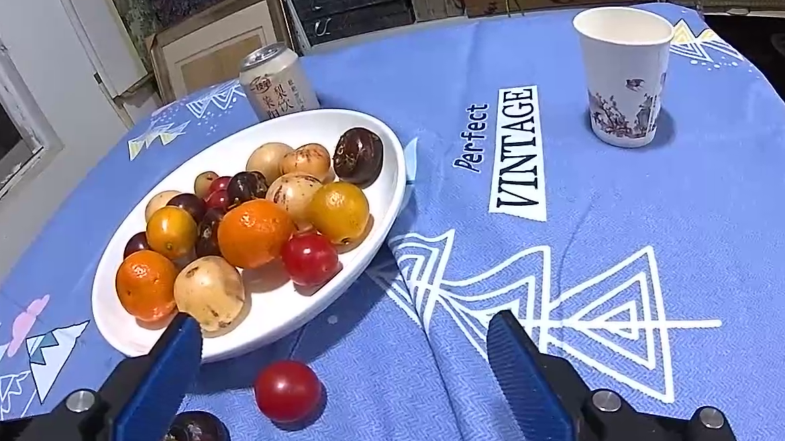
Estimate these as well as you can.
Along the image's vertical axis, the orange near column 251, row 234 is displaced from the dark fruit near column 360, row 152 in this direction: down.
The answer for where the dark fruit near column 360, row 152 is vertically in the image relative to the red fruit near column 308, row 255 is up.
